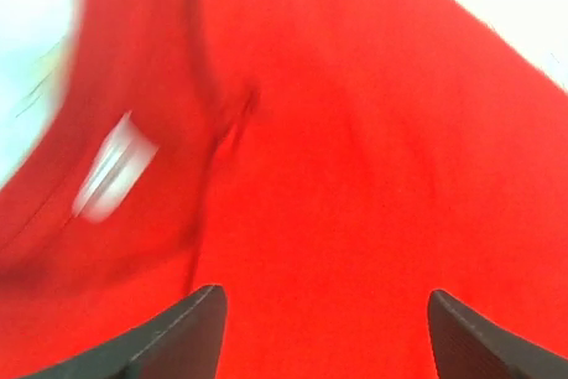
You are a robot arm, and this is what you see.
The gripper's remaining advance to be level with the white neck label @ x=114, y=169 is 6 cm.
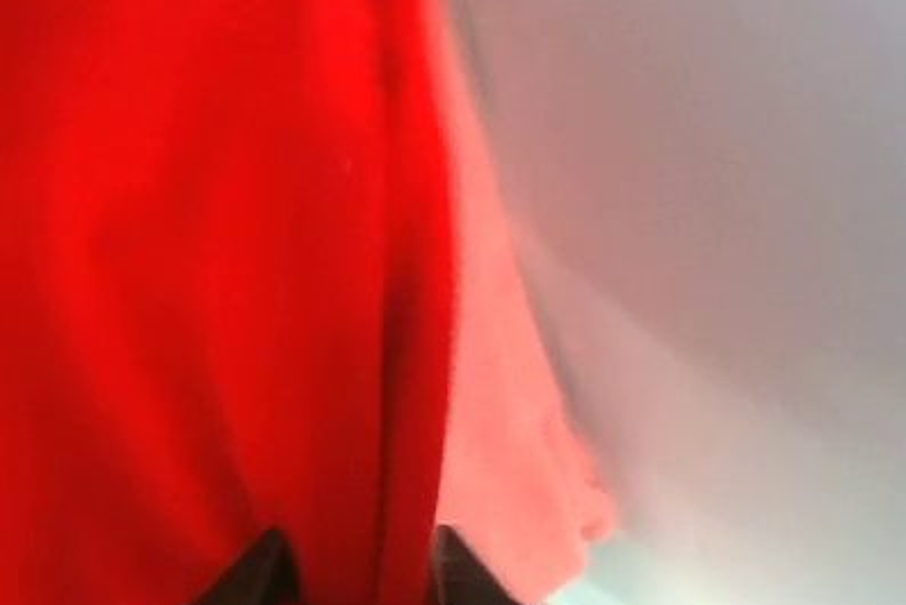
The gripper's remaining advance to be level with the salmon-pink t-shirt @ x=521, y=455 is 6 cm.
